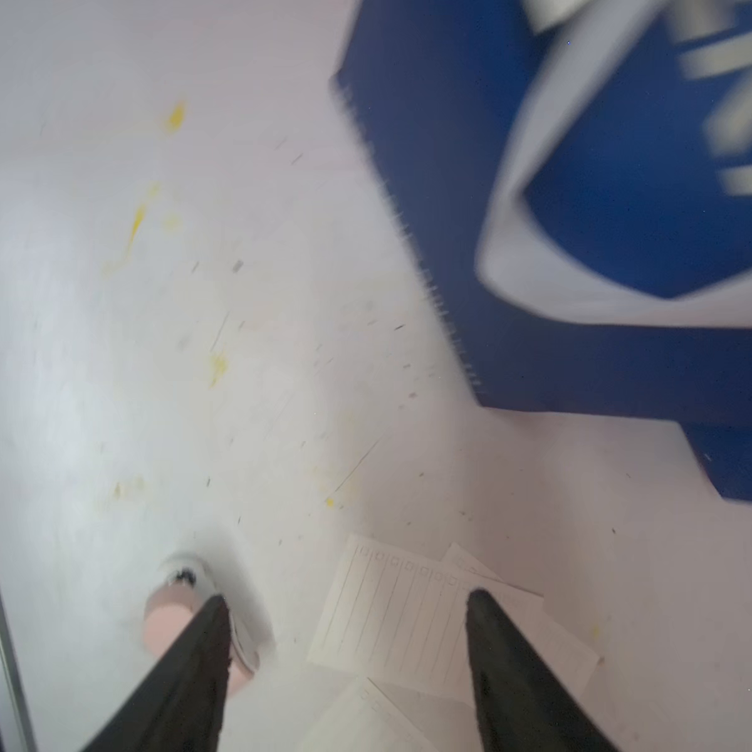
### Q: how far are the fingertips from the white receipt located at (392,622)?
6.9in

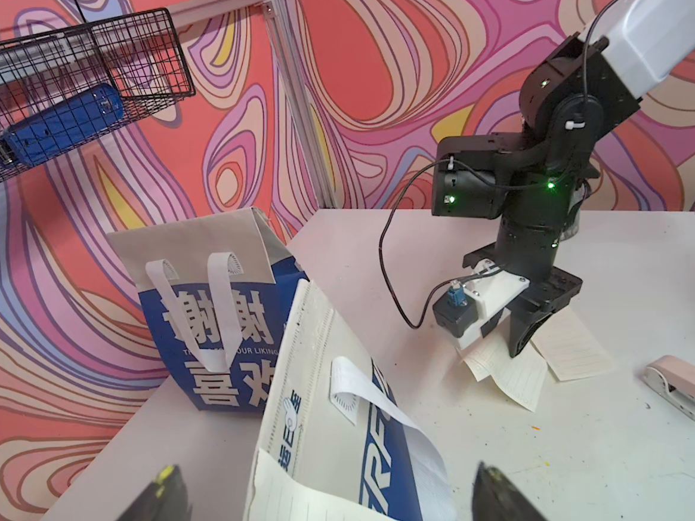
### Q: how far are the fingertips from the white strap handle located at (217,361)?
16.5in

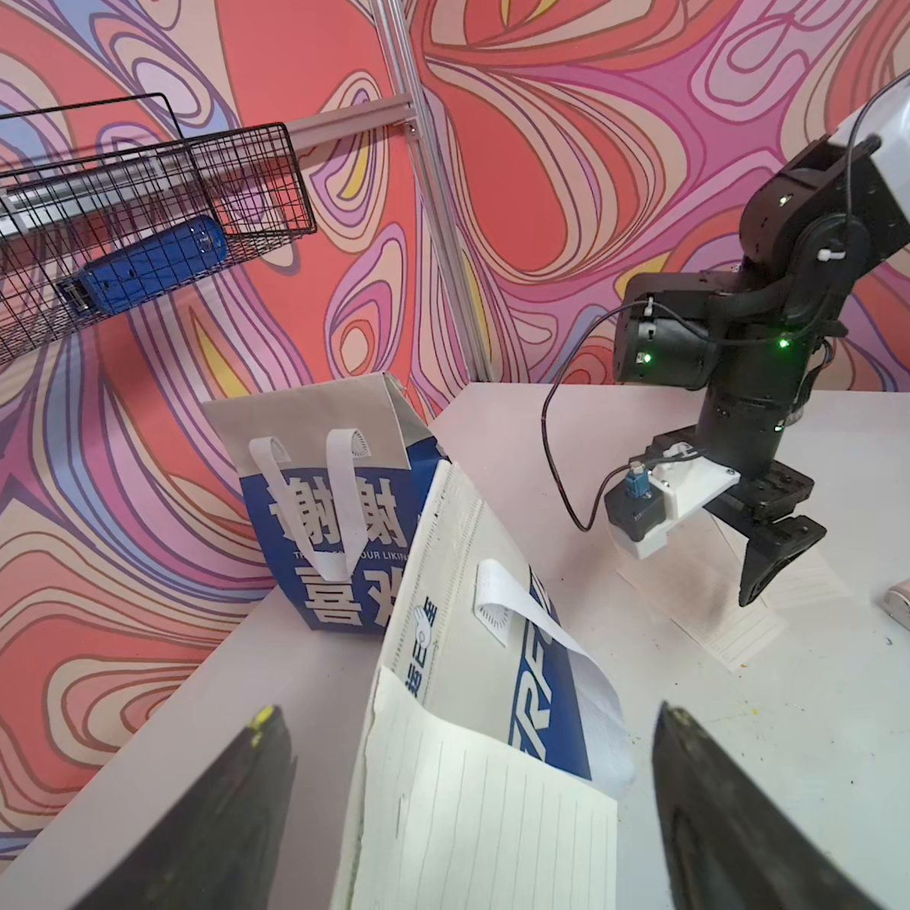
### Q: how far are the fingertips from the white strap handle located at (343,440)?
13.2in

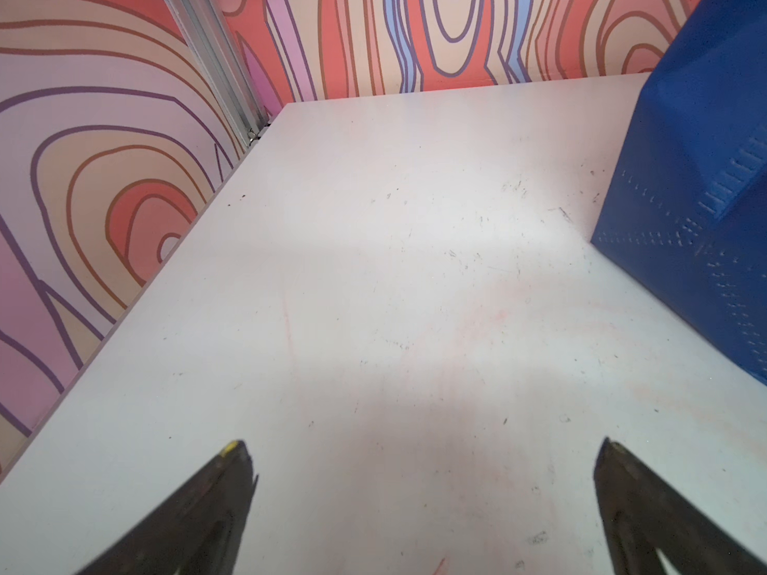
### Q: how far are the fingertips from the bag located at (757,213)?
6.0in

